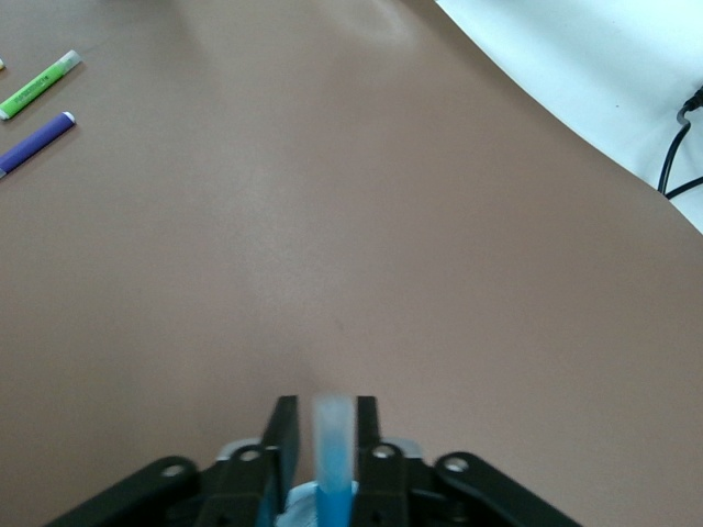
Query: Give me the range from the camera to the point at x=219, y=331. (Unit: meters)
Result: Approx. 0.345 m
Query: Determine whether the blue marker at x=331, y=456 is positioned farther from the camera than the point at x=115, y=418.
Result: No
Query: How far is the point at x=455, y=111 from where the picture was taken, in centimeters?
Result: Approx. 47.2 cm
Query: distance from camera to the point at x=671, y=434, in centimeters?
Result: Approx. 28.4 cm
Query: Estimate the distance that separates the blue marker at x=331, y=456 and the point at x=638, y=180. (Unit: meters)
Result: Approx. 0.389 m
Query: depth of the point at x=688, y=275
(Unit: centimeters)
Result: Approx. 34.6 cm
